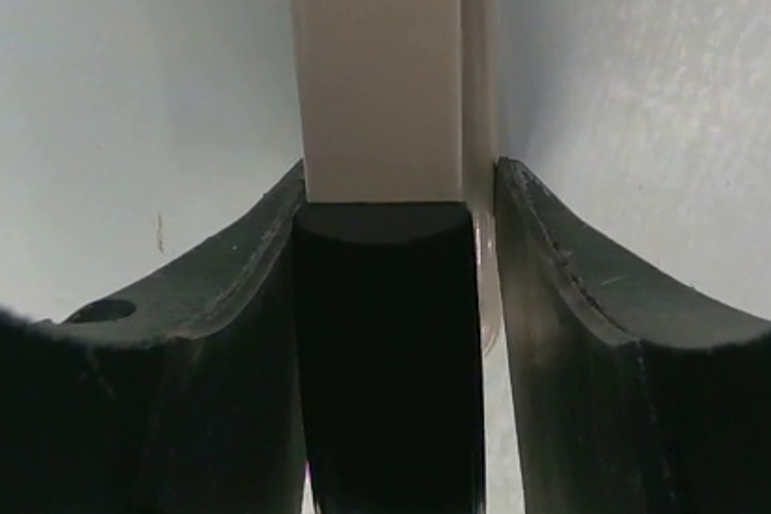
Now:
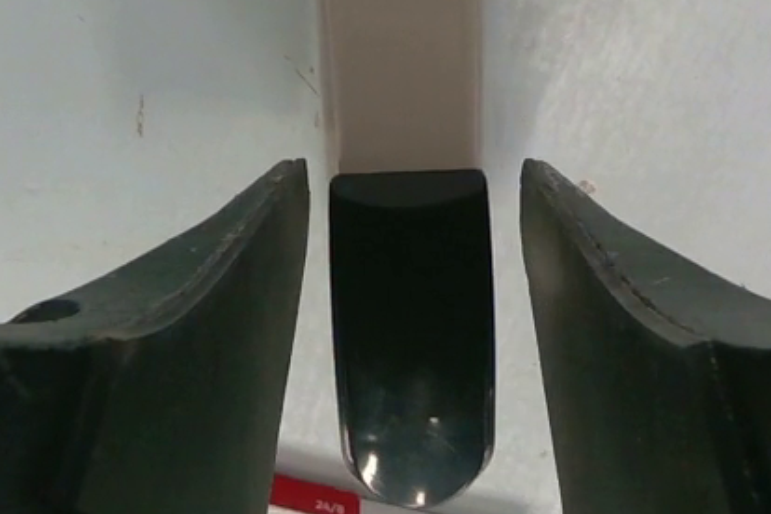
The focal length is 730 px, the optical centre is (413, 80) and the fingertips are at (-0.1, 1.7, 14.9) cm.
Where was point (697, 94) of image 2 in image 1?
[732, 200]
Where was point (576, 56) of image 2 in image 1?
[590, 166]
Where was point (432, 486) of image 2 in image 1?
out of view
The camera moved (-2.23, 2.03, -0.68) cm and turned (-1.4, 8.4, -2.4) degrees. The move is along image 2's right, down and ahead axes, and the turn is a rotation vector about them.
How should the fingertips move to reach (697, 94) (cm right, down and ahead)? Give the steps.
In image 1: (732, 200)
Lens distortion: small
Without the rotation = (732, 200) rotated by (1.4, -8.4, 2.4) degrees = (606, 187)
Disparity in y = 187 - 94 = 93 px
Pixels from centre = 187 - 80 = 107 px
Depth = (focal length * move down - pixels from centre * move ahead) / disparity = (730 * 2.03 - 107 * (-0.68)) / 93 = (1481.9 - (-72.76)) / 93 = 1554.66 / 93 = 16.7 cm
Right of the camera = (x - centre x) * depth / focal length = (697 - 413) * 16.7 / 730 = 6.5 cm
Down from the camera = (y - centre y) * depth / focal length = (94 - 80) * 16.7 / 730 = 0.3 cm
From the fingertips = (right, down, depth) - fingertips = (6.5, 0.3, 16.7) - (-0.1, 1.7, 14.9) = (6.6, -1.4, 1.8) cm
Would closing now pinch that exact spot? no
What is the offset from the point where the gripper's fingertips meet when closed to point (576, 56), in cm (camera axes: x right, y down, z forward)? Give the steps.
In image 1: (590, 166)
Lens distortion: small
Without the rotation = (590, 166) rotated by (1.4, -8.4, 2.4) degrees = (476, 151)
Disparity in x = 476 - 576 = -100 px
Pixels from centre = 476 - 413 = 63 px
Depth = (focal length * move right - pixels from centre * move ahead) / disparity = (730 * (-2.23) - 63 * (-0.68)) / (-100) = (-1627.9 - (-42.84)) / (-100) = -1585.06 / (-100) = 15.9 cm
Right of the camera = (x - centre x) * depth / focal length = (576 - 413) * 15.9 / 730 = 3.6 cm
Down from the camera = (y - centre y) * depth / focal length = (56 - 80) * 15.9 / 730 = -0.5 cm
From the fingertips = (right, down, depth) - fingertips = (3.6, -0.5, 15.9) - (-0.1, 1.7, 14.9) = (3.7, -2.2, 1.0) cm
Would closing now pinch that exact spot? no
